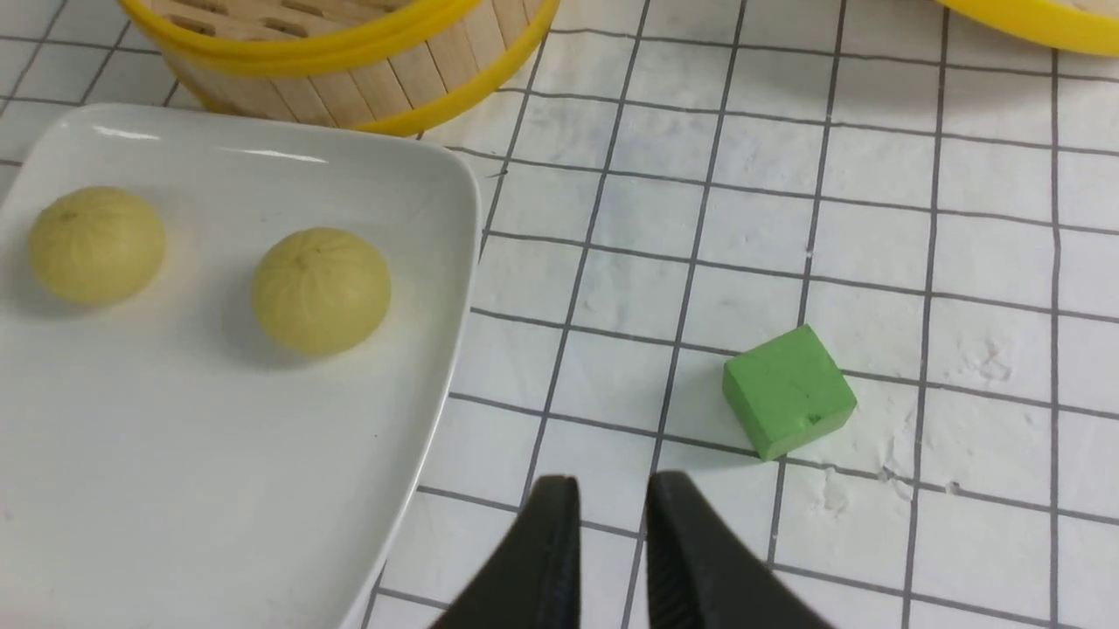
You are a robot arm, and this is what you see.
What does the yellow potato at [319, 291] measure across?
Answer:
I'd put it at 5.4 centimetres.
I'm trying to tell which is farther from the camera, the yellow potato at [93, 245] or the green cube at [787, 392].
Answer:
The yellow potato is more distant.
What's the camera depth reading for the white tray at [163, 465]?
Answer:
The camera is 33.0 centimetres from the white tray at [163, 465].
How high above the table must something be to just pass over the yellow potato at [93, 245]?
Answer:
Its top is 5.9 centimetres up.
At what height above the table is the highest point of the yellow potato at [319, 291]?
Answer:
It reaches 4.8 centimetres.
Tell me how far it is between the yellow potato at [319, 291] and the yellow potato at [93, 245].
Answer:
Just about 10.2 centimetres.
